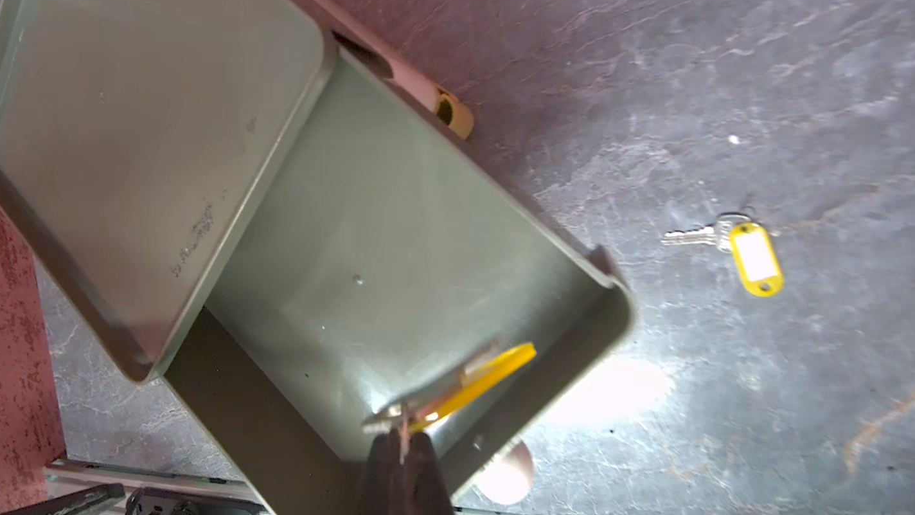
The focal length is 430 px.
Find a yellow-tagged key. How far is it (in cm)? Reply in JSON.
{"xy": [756, 260], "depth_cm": 29.6}
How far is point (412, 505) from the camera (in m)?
0.073
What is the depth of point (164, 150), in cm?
21.7
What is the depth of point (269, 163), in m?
0.190
